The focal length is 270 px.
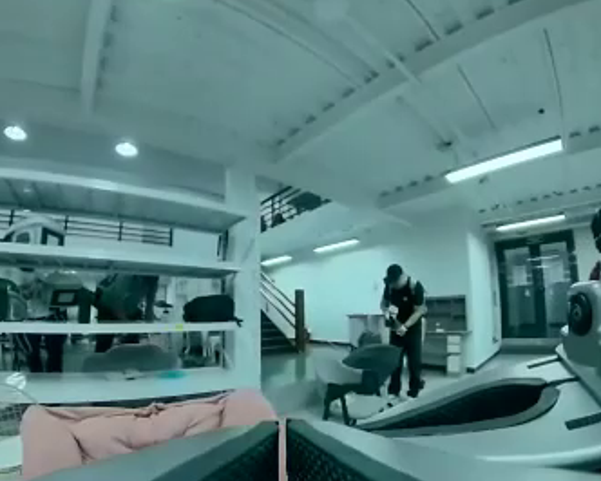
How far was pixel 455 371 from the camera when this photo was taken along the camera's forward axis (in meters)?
3.696

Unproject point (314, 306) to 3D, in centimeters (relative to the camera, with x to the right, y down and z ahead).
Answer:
(28.8, 135.7, 550.7)

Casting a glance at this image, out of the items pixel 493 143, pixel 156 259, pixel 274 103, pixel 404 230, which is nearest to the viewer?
pixel 156 259

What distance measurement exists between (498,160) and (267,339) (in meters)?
4.633

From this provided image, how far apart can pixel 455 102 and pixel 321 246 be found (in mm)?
3837

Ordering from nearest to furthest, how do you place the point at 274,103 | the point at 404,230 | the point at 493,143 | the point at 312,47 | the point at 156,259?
the point at 156,259
the point at 312,47
the point at 274,103
the point at 493,143
the point at 404,230

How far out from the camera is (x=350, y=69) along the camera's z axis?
2036 mm

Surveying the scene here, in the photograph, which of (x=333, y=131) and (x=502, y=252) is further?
(x=502, y=252)

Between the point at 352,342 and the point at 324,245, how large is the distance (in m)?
2.062

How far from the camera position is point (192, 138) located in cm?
254.4

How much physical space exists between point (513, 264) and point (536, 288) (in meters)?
0.698

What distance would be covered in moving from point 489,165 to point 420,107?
3.233ft

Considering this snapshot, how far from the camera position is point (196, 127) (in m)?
2.565

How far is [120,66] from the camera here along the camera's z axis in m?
1.747

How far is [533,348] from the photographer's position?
4402mm

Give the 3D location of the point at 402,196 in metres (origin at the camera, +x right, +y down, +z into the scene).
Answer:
(1.547, -0.695, 4.083)

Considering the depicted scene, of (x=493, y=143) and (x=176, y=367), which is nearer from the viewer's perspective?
(x=176, y=367)

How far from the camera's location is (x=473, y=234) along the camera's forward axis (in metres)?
4.507

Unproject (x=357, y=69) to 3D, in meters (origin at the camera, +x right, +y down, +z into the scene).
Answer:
(0.453, -1.360, 2.032)

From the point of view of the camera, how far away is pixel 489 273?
15.946ft

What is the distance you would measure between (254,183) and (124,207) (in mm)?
1436

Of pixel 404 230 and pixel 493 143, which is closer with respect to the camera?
pixel 493 143

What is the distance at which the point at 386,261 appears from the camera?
5156 millimetres
